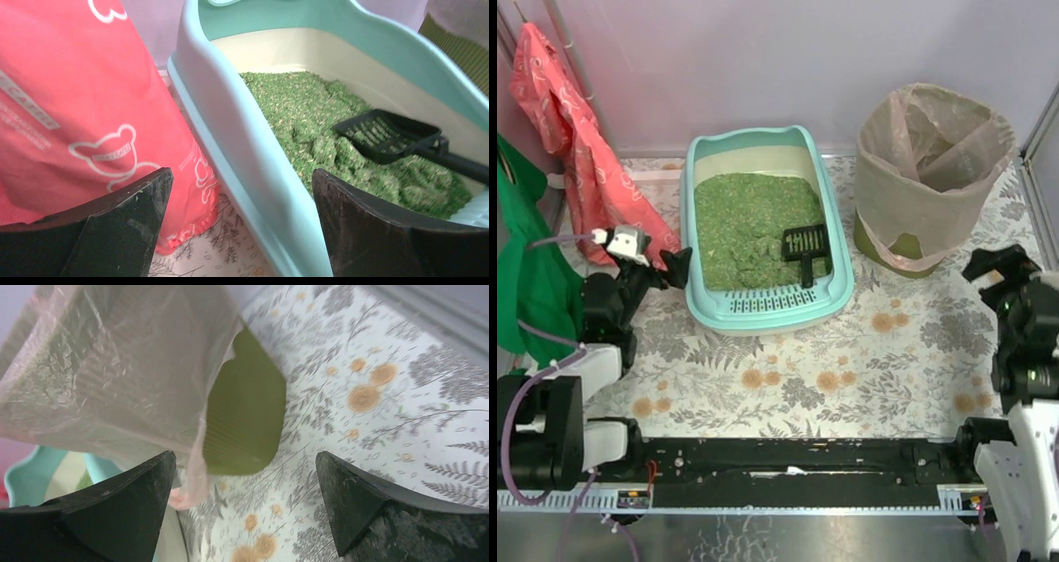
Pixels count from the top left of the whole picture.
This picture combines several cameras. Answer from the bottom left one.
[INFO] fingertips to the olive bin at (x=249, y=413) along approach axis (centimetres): 13.3
